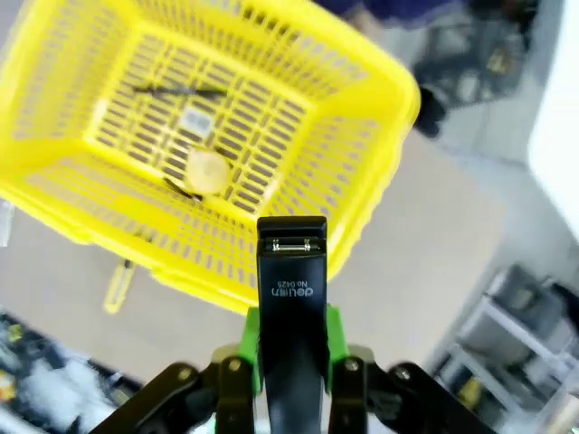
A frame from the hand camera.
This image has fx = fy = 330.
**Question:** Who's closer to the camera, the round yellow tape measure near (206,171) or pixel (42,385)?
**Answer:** The round yellow tape measure near (206,171).

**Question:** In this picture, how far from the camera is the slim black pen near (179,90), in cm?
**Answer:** 38.5 cm.

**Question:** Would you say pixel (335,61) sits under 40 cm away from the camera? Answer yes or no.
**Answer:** Yes.

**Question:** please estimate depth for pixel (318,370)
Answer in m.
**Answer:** 0.127 m.

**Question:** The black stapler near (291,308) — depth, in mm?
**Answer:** 121 mm.

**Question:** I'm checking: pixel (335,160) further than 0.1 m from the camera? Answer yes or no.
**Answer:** Yes.

